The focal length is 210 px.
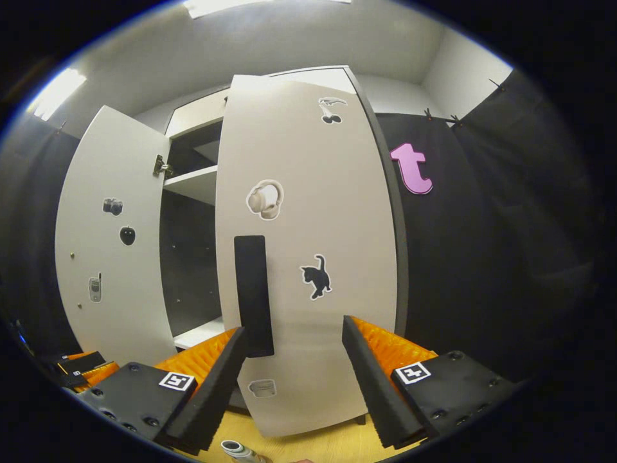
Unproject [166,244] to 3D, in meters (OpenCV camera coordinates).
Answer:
(-0.357, 0.035, 0.428)

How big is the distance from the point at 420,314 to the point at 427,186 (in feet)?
2.16

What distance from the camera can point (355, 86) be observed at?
13.85 inches

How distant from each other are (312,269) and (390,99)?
170.1cm

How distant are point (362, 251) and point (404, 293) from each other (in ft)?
0.35

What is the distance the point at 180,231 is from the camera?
0.49 m

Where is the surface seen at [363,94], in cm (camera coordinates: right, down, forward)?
(13.2, -34.1, 34.6)

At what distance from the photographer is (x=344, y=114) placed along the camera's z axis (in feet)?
1.09

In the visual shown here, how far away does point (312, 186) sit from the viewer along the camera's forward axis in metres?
0.31

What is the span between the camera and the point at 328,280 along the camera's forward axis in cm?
29.4

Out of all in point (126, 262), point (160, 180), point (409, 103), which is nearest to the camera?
point (126, 262)

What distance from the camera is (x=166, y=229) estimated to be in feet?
1.41

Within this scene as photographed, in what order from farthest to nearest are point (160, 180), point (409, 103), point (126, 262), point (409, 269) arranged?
point (409, 103)
point (409, 269)
point (160, 180)
point (126, 262)

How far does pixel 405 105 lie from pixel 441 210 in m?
1.09

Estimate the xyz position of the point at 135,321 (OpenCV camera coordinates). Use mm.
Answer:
(-364, 220, 278)

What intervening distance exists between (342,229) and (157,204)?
1.416ft

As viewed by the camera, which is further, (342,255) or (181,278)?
(181,278)

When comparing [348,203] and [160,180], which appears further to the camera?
[160,180]

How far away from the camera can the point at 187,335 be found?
430 mm

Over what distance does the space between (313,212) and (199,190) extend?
376 mm

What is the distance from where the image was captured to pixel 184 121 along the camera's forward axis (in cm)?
42.0

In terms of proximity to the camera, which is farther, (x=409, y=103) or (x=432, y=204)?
(x=409, y=103)

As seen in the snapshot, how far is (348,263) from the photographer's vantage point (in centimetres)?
29.9
